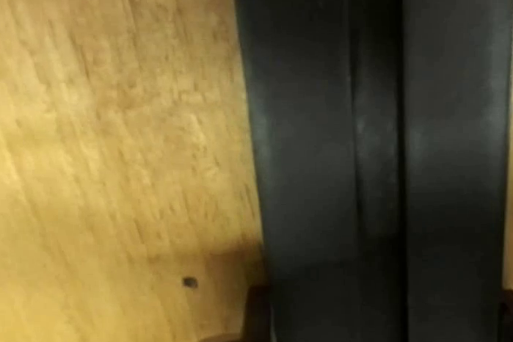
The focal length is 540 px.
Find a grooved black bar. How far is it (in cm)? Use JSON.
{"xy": [459, 6], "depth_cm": 12.6}
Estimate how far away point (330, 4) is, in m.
0.127
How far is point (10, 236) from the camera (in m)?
0.162
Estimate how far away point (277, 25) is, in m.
0.129
